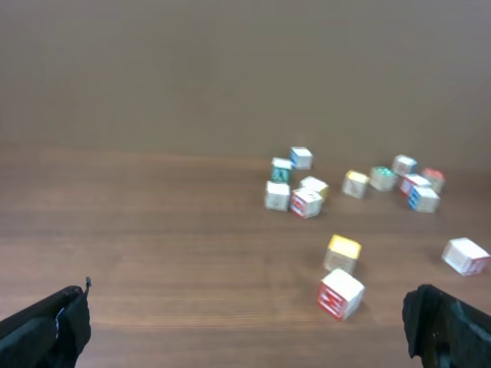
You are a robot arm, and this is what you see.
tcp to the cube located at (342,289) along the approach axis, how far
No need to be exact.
17cm
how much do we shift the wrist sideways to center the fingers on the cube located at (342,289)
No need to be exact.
right: 9cm
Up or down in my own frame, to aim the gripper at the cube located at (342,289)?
down
